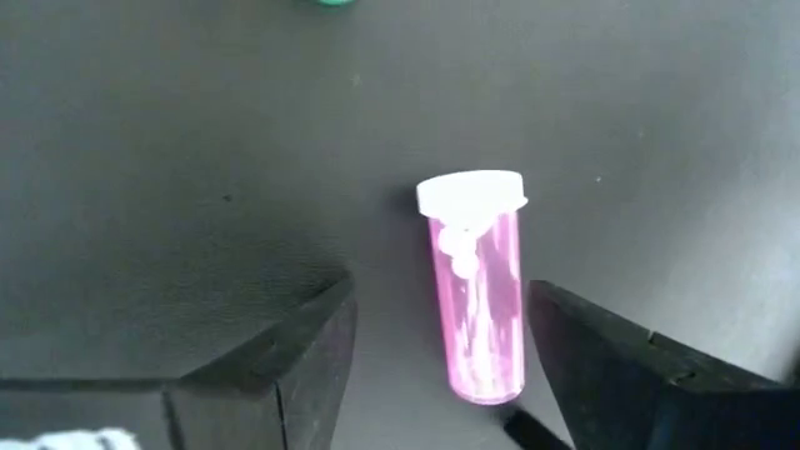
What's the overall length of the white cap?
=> approx. 2.8 cm
